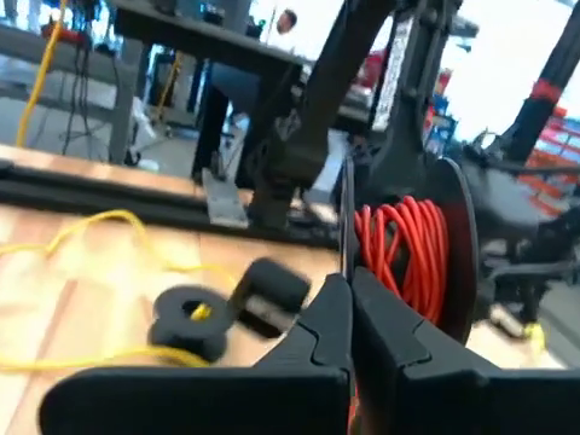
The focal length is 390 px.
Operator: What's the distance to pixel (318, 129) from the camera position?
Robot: 48.3 centimeters
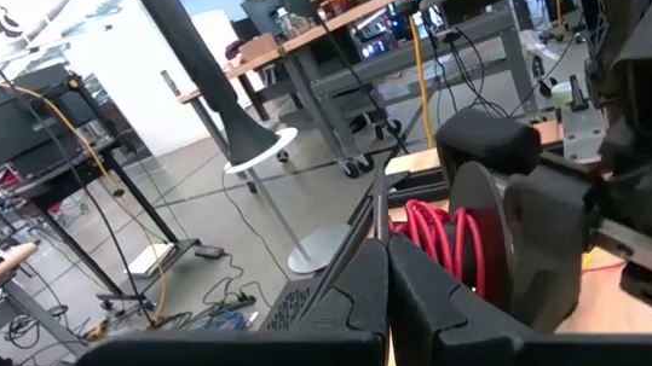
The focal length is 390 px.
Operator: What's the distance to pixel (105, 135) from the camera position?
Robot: 236.3 centimeters
